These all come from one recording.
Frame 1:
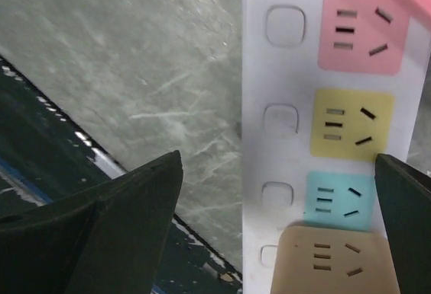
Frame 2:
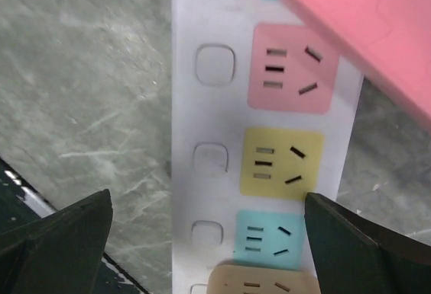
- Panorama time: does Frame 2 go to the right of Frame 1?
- yes
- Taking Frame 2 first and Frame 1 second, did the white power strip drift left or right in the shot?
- right
